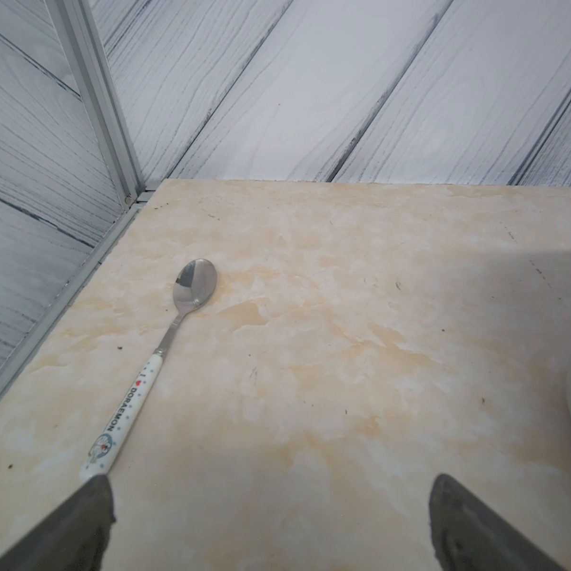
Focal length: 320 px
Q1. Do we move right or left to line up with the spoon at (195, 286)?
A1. Left.

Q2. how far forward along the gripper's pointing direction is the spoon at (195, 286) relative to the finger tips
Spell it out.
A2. Seventeen centimetres.

